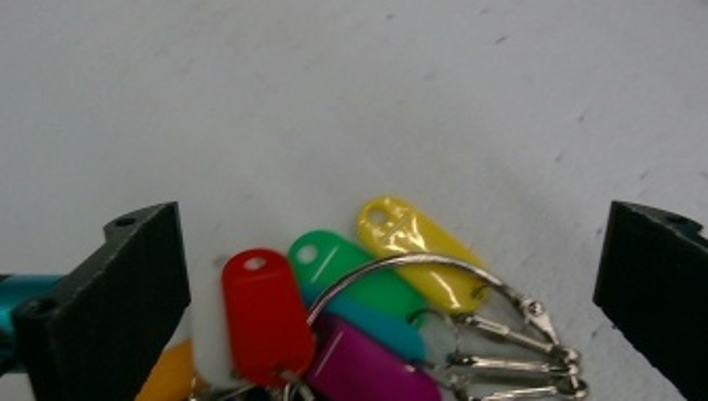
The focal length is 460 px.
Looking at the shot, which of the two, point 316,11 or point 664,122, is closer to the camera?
point 664,122

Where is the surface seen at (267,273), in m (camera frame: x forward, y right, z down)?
(0.128, -0.024, 0.021)

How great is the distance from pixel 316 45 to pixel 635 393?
0.526ft

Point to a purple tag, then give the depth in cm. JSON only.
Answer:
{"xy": [375, 376], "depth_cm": 11.8}

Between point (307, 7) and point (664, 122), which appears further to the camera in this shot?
point (307, 7)

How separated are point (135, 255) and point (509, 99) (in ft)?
0.462

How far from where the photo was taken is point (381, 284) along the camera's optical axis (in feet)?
0.450

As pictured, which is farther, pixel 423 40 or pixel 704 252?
pixel 423 40

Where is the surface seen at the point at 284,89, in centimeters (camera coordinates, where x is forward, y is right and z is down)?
(17.4, -2.7, -4.3)

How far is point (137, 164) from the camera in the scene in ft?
0.541

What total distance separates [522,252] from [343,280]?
0.061 m

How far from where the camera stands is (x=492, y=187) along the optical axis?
0.159m

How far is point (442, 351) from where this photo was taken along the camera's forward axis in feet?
0.450

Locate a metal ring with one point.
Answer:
(480, 271)

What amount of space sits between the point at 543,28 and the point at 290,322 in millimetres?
148

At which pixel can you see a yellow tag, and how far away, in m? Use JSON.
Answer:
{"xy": [417, 244], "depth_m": 0.144}

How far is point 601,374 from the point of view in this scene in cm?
13.7

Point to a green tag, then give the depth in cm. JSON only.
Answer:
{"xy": [345, 261], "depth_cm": 14.0}

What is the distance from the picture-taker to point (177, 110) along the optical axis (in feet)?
0.565

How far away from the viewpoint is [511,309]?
14.2cm

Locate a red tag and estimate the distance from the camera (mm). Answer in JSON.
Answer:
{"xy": [265, 313], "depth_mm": 123}

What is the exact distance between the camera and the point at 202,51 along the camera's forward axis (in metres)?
0.181
